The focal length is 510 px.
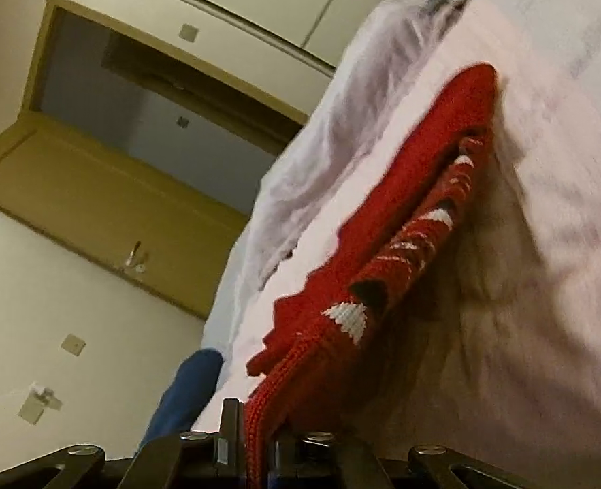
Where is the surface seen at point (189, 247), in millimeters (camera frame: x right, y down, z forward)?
(-551, 12, 2493)

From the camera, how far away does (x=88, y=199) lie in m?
2.378

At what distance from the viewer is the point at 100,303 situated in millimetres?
2144

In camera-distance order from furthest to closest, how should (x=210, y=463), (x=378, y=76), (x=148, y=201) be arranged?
(x=148, y=201), (x=378, y=76), (x=210, y=463)

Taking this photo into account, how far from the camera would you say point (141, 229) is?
2.421m

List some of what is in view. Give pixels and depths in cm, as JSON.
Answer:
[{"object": "open wooden door", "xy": [118, 202], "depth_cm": 245.3}, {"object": "blue garment", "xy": [186, 393], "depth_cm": 103.2}]

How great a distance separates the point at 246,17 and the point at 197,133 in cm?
97.6

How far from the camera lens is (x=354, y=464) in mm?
83

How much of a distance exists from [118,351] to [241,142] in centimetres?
155.0

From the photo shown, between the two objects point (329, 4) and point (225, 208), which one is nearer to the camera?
point (329, 4)

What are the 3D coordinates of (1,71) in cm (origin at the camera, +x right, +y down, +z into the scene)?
(-166.7, -102.8, 242.1)

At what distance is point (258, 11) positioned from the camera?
2207 mm

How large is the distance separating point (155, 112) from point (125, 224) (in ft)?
3.105

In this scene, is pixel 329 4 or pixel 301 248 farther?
pixel 329 4

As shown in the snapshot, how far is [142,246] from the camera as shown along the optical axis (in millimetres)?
2361

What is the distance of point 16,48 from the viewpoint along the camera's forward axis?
2336 mm

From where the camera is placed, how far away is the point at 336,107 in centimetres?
97.1

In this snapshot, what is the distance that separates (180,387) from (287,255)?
14.64 inches
